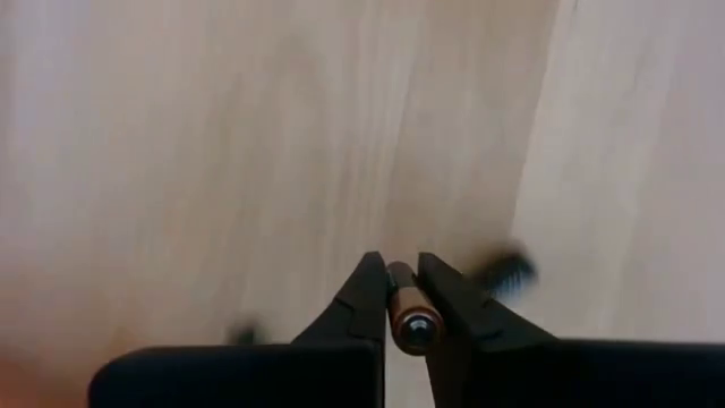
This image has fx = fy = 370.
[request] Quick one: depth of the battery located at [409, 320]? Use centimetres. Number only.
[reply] 7.2
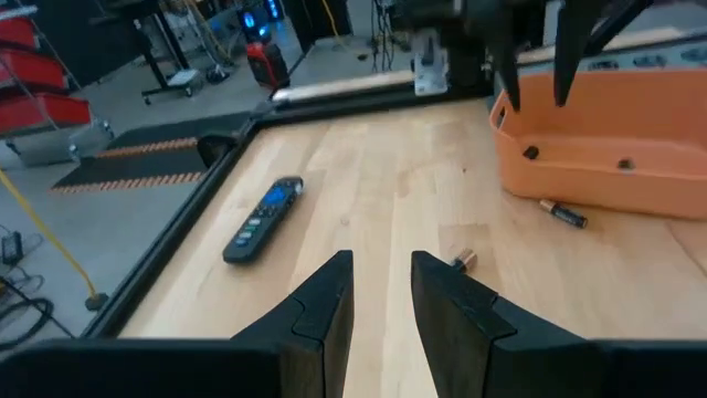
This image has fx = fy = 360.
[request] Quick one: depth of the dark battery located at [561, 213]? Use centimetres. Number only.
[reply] 32.4
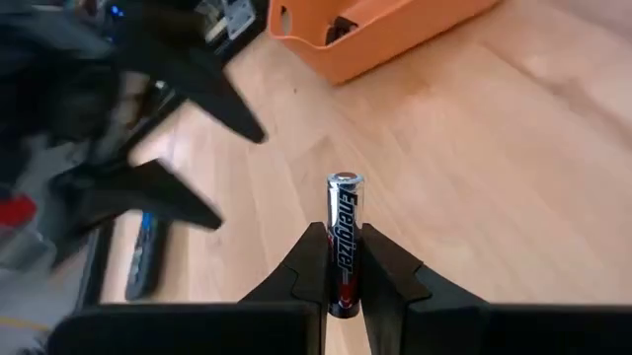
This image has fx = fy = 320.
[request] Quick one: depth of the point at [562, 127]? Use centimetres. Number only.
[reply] 17.9
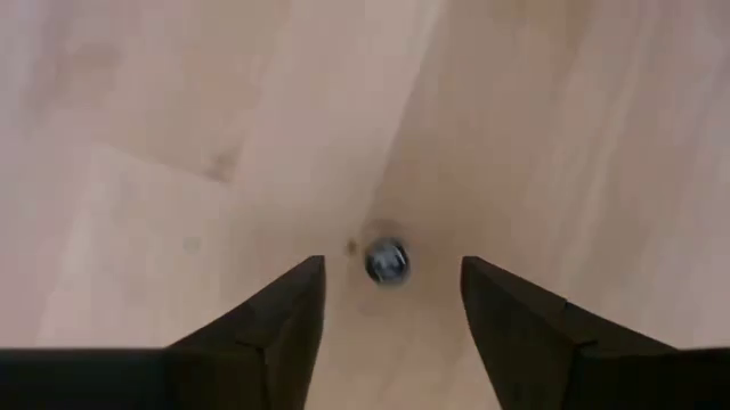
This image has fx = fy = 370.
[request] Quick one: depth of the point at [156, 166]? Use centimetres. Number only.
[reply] 12.0
